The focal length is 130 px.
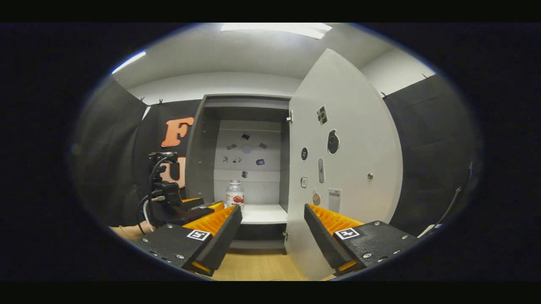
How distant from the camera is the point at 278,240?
538 mm

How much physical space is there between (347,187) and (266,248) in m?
0.51

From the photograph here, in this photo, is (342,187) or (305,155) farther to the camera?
(305,155)

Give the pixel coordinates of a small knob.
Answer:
(370, 175)

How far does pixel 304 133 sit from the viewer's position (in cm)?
36.5

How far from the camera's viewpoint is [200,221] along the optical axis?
94 mm

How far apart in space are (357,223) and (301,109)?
1.332 feet

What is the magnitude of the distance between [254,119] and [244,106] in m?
0.25

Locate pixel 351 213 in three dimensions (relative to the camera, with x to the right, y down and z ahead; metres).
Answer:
(0.134, 0.096, 0.160)

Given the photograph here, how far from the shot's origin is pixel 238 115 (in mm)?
654

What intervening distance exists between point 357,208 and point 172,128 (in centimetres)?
129.1

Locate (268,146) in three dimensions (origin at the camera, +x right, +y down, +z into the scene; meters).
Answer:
(-0.013, -0.104, 0.763)

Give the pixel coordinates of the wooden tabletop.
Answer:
[253, 266]

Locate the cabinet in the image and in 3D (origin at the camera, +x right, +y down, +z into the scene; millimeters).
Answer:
[203,169], at (-306, 36, 518)

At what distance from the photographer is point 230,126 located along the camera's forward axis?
0.75 meters

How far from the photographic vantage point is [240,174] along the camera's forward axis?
0.72 m

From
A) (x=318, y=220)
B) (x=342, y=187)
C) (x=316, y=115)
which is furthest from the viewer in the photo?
(x=316, y=115)

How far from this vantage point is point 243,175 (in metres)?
0.72

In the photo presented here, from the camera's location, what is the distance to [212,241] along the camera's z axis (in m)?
0.07

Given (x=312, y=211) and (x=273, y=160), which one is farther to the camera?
(x=273, y=160)
